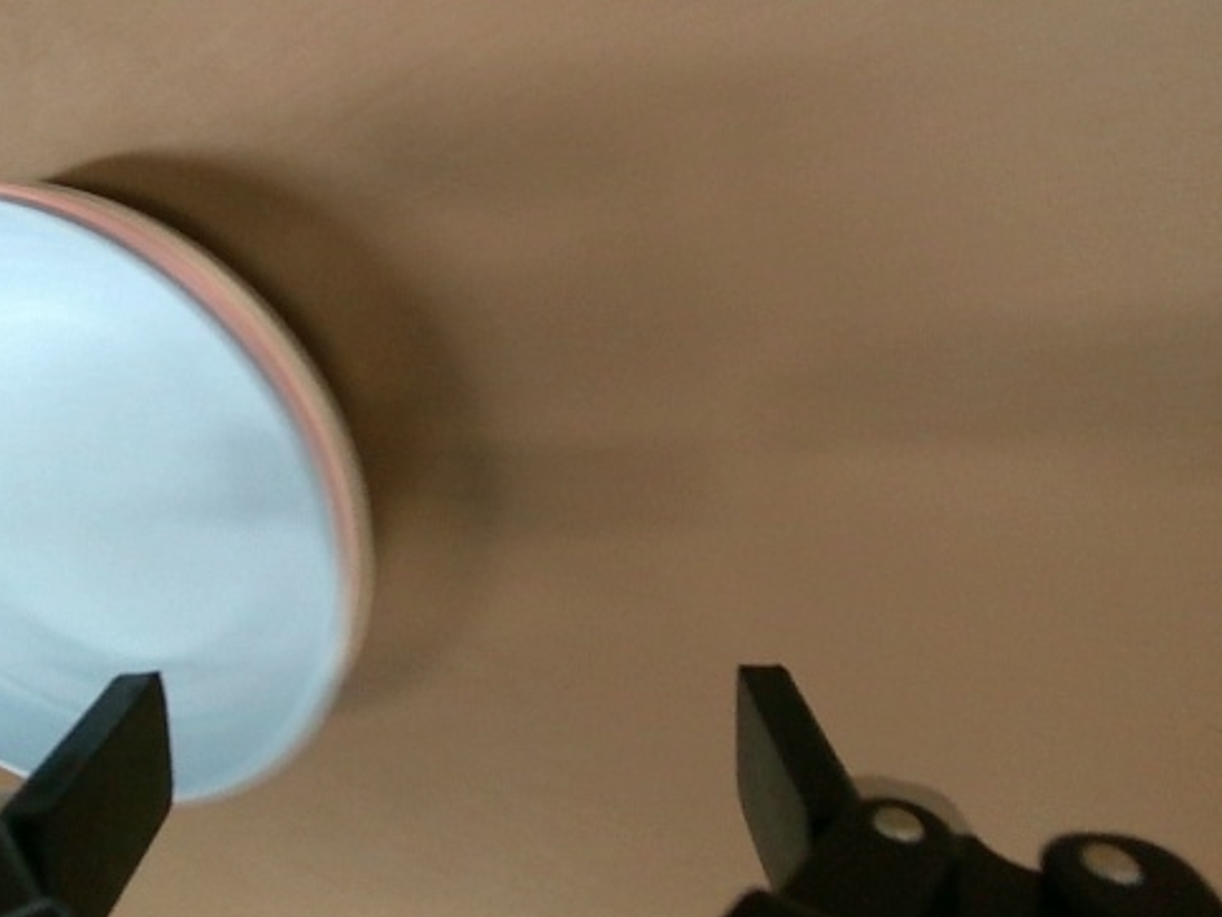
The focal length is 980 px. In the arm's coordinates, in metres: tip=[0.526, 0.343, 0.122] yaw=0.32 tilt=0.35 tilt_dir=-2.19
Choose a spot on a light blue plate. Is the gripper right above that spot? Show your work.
Light blue plate: at (49, 461)
Where the gripper would land: (600, 410)
Gap right in the picture ≈ -0.167 m
Gap up in the picture ≈ -0.023 m
Picture right, in the arm's axes = (cos(yaw), sin(yaw)) = (cos(0.32), sin(0.32)) = (0.949, 0.315)
Picture up, in the arm's axes = (-sin(yaw), cos(yaw)) = (-0.315, 0.949)
Move = gap right · picture right + gap up · picture up = -0.167 · (0.949, 0.315) + (-0.023) · (-0.315, 0.949) = (-0.151, -0.074) m
New position = tip + move = (0.526, 0.343) + (-0.151, -0.074) = (0.375, 0.269) m
Length of the move = √((-0.151)² + (-0.074)²) = 0.168 m
Lined up (within 0.02 m)? 0.168 ≥ 0.02, so no
